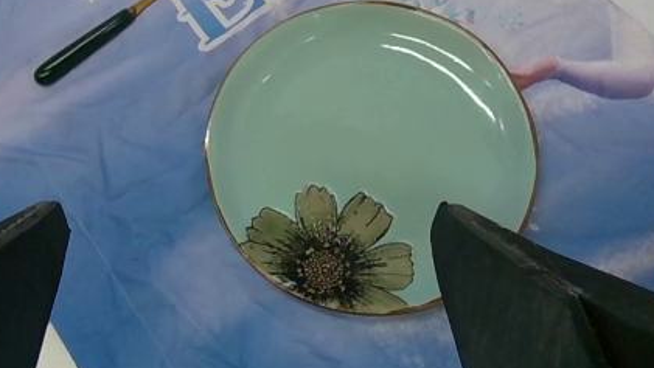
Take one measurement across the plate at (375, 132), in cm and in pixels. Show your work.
True size ≈ 19.7 cm
Opposite edges: (249, 263), (485, 45)
Size in pixels = sqrt((485 - 249)^2 + (263 - 45)^2) = 321 px
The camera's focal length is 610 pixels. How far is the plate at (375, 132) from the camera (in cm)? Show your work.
Depth = focal length * true size / size in pixels = 610 * 19.7 / 321 = 37.4 cm
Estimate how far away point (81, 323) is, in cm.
37.8
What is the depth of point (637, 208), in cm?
34.9
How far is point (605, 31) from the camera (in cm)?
38.6
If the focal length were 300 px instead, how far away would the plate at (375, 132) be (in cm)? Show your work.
Depth = focal length * true size / size in pixels = 300 * 19.7 / 321 = 18.4 cm
